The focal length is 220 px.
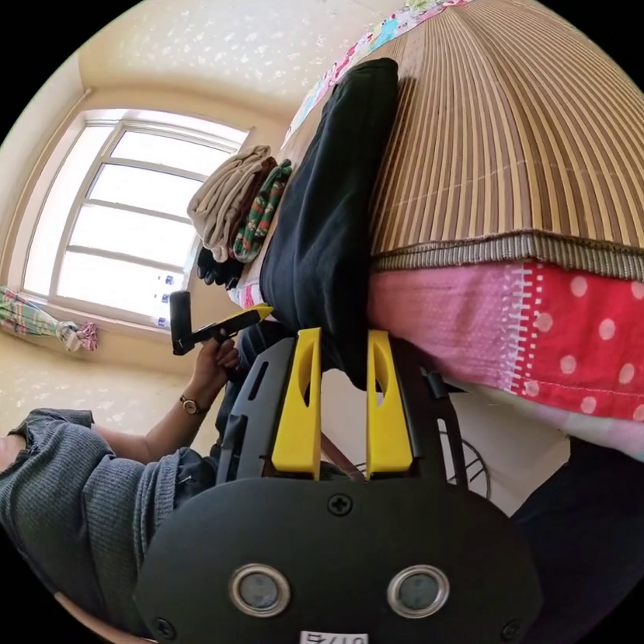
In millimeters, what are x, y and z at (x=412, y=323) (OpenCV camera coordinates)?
(50, 0, 115)

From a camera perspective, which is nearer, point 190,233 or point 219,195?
point 219,195

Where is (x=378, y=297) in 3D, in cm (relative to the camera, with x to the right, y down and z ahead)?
(3.6, -1.6, 13.5)

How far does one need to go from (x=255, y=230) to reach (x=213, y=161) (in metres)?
1.58

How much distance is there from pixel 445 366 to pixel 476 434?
628 mm

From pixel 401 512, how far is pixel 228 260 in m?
0.86

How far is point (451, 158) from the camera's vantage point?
94 mm

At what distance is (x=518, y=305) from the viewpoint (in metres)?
0.06

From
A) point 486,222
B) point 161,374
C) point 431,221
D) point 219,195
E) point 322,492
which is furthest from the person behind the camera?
point 161,374

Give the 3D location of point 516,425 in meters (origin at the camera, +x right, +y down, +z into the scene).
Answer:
(0.518, 0.269, 0.391)

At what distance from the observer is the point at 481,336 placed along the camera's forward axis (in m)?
0.08

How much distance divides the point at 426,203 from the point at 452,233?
0.03 meters

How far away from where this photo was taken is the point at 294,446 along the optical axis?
0.204 ft

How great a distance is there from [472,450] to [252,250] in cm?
84.8

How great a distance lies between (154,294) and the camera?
1322mm

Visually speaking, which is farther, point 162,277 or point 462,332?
point 162,277

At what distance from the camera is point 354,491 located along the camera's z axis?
43 mm

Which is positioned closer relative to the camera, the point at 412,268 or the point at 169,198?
the point at 412,268

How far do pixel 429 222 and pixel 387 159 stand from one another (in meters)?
0.10

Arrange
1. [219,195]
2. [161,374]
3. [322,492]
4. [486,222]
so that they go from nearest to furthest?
[322,492], [486,222], [219,195], [161,374]

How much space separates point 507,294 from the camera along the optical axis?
0.221 ft

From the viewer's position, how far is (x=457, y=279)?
0.09 m

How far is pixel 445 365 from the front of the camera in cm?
10.0
